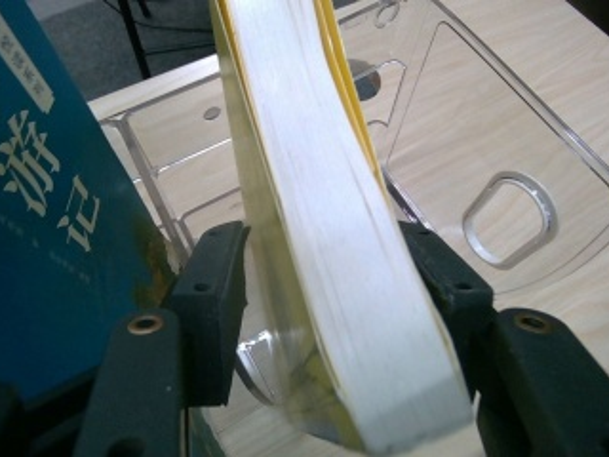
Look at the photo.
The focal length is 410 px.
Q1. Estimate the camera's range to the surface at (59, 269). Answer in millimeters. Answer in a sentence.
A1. Seen from the camera, the surface at (59, 269) lies at a depth of 126 mm.

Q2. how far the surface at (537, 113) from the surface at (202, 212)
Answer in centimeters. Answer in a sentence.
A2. The real-world distance between the surface at (537, 113) and the surface at (202, 212) is approximately 21.8 cm.

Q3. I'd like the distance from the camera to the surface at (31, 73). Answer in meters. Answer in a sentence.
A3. Seen from the camera, the surface at (31, 73) lies at a depth of 0.111 m.

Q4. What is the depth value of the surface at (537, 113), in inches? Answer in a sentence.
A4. The range from the camera to the surface at (537, 113) is 7.1 in.

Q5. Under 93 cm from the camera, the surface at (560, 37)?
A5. Yep.

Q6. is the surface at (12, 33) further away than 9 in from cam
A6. Nope.

